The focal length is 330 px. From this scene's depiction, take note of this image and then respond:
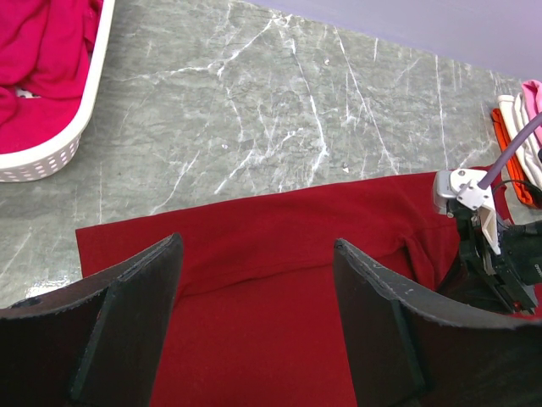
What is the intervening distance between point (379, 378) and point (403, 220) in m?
0.418

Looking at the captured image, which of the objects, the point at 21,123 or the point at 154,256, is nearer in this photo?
the point at 154,256

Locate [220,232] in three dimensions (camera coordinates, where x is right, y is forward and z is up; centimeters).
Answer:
(-5.4, 36.8, -3.0)

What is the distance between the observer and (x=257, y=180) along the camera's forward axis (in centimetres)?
41.7

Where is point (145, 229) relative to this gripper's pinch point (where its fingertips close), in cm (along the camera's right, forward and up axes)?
(-12.2, 19.2, -0.7)

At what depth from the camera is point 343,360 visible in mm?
372

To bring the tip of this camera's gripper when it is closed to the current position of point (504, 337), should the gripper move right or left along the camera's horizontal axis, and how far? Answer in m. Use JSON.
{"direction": "right", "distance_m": 0.037}

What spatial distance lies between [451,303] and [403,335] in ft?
0.059

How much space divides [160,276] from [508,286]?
0.331 m

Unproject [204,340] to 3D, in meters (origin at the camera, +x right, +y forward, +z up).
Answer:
(-0.065, 0.329, -0.134)

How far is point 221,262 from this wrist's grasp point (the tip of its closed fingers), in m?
0.216

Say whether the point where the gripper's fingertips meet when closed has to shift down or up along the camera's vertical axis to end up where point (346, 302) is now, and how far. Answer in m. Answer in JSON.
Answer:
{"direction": "down", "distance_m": 0.018}

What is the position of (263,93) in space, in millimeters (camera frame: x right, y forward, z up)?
(-8, 472, 159)

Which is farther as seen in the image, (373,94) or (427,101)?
(427,101)

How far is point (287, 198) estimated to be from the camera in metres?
0.416

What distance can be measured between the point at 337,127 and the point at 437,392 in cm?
46.8

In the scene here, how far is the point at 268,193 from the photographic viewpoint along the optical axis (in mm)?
417

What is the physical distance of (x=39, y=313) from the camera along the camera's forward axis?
64 millimetres

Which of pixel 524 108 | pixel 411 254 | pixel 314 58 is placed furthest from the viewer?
pixel 524 108

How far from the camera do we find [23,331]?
0.055 metres

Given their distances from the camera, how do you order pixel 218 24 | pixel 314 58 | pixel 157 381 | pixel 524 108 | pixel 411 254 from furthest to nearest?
pixel 524 108
pixel 314 58
pixel 218 24
pixel 411 254
pixel 157 381

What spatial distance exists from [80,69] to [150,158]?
119 mm

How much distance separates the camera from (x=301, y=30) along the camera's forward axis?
21.64 inches

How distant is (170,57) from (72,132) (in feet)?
0.721

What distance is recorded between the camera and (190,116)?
41.6 centimetres

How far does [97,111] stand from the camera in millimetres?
375

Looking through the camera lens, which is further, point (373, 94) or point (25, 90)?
point (373, 94)
